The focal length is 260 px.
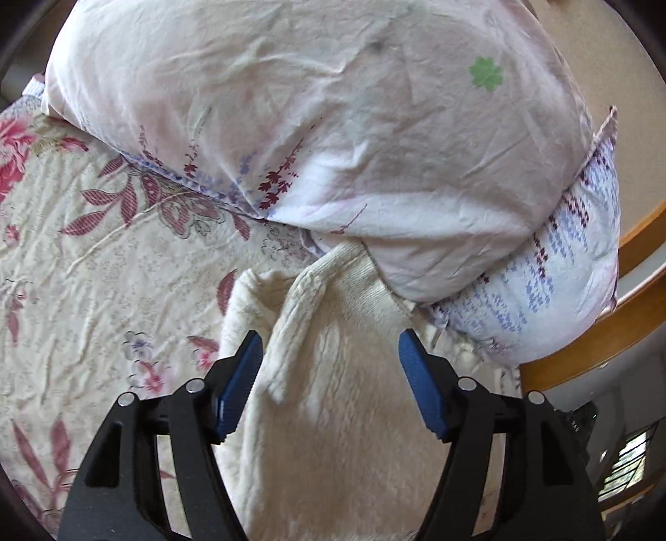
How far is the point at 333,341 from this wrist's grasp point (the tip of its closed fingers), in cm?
5.5

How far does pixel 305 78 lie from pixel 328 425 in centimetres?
19.8

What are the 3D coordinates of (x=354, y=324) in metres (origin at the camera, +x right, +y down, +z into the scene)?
(0.019, 0.044, 0.211)

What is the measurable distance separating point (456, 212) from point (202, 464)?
0.193 m

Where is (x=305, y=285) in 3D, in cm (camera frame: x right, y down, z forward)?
(-1.9, 1.0, 18.5)

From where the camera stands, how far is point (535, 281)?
257mm

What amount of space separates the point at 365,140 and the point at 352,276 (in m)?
0.120

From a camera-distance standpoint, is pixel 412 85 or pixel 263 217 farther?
pixel 263 217

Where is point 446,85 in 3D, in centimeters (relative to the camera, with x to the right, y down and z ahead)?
(6.2, -10.1, 10.1)

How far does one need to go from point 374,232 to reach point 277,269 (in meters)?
0.075

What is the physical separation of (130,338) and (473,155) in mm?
235

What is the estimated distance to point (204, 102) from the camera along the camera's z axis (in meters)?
0.103

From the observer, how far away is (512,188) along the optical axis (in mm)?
151

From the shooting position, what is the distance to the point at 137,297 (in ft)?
0.398

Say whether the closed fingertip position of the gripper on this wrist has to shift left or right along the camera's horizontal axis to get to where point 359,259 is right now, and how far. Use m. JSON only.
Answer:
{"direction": "right", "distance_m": 0.023}

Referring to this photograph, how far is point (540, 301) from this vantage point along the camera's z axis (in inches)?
10.60

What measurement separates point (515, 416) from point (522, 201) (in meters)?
0.173

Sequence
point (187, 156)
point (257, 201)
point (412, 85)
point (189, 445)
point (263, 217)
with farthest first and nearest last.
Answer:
point (263, 217), point (257, 201), point (187, 156), point (412, 85), point (189, 445)

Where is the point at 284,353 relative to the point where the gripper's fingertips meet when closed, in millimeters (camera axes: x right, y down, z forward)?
(-28, 14, 15)

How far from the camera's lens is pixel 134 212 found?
0.445 feet

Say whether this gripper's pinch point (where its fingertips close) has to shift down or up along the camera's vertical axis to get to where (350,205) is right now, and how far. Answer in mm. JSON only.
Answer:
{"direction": "up", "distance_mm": 77}

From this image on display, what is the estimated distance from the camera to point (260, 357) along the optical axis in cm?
10.6

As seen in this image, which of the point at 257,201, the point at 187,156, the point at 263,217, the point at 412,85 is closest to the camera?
the point at 412,85

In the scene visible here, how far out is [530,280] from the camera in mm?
258

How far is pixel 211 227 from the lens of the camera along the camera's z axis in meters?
0.172

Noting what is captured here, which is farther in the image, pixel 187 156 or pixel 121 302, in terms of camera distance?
pixel 187 156

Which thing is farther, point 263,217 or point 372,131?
point 263,217
